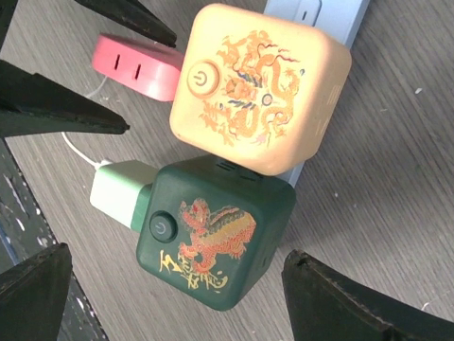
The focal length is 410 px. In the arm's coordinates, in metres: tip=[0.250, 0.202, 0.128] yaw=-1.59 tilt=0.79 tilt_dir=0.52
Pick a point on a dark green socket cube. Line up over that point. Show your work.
Dark green socket cube: pixel (219, 207)
Where the gripper would land: (212, 233)
Gap right in the image ~ 0.003 m
Gap up in the image ~ 0.012 m
Image right, in the arm's axes = (cos(yaw), sin(yaw)) = (cos(-1.59), sin(-1.59)) = (-0.019, -1.000)
Image up, in the arm's axes = (-sin(yaw), cos(yaw)) = (1.000, -0.019)
Move = gap right * image right + gap up * image up = 0.003 * (-0.019, -1.000) + 0.012 * (1.000, -0.019) = (0.012, -0.003) m
Goal = tip + move = (0.250, 0.202) + (0.012, -0.003) = (0.262, 0.199) m
Distance to move = sqrt(0.012**2 + (-0.003)**2) = 0.012 m
Lined up to begin with (within 0.02 m)? 0.012 < 0.02, so yes
